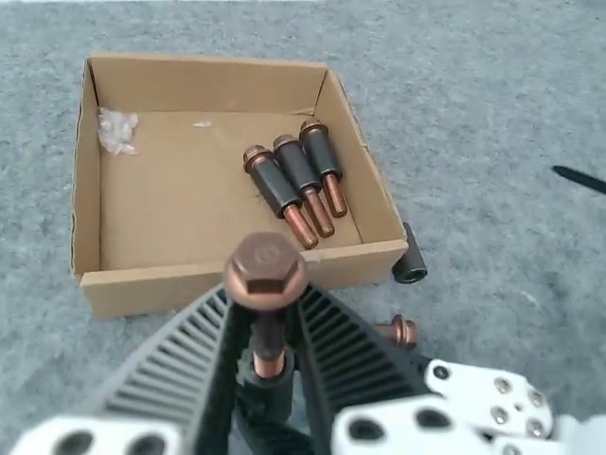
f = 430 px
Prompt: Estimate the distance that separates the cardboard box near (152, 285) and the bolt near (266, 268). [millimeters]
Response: Best guess: 114 mm.

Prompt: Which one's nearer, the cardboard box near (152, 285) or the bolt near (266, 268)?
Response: That would be the bolt.

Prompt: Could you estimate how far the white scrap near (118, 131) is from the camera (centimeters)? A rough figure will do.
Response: About 29 cm from the camera.

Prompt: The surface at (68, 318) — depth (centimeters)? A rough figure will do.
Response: 22 cm.

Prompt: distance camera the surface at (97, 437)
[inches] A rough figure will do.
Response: Estimated at 3 in.

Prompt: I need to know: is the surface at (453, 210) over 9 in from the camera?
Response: yes

